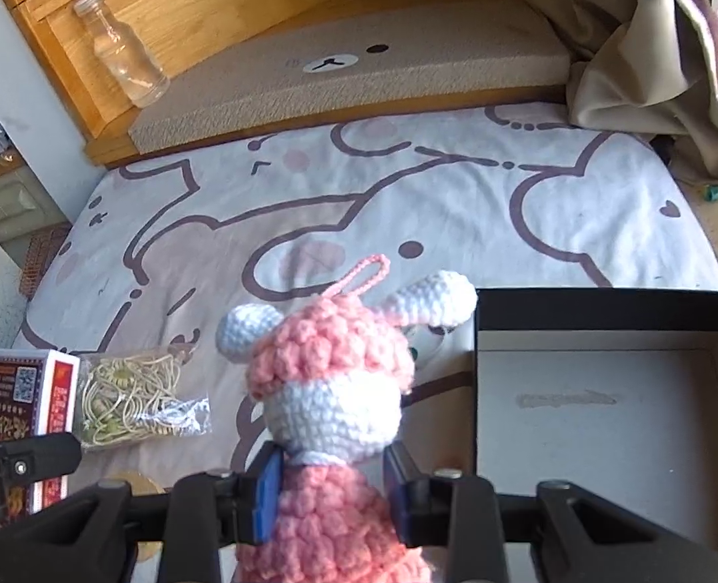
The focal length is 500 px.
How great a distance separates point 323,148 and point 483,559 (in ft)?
1.725

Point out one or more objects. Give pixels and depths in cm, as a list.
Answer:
- open black box (614, 408): 29.5 cm

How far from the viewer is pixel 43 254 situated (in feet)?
2.582

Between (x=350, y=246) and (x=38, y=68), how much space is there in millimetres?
497

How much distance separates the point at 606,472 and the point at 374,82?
17.83 inches

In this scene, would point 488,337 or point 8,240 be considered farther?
point 8,240

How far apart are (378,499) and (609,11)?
615 mm

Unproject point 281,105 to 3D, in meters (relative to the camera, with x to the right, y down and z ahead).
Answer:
(-0.088, -0.219, 0.551)

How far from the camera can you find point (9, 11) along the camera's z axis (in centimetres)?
43.5

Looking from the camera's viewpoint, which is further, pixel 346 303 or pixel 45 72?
pixel 45 72

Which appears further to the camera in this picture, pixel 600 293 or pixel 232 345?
pixel 600 293

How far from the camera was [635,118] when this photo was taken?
0.471m

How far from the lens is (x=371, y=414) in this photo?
5.08 inches

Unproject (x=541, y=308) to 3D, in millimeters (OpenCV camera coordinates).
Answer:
(116, 10, 301)

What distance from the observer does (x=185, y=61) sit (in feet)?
2.144

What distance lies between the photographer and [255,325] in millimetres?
165

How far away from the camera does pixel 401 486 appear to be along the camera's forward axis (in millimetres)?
99

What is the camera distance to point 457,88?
1.726 feet
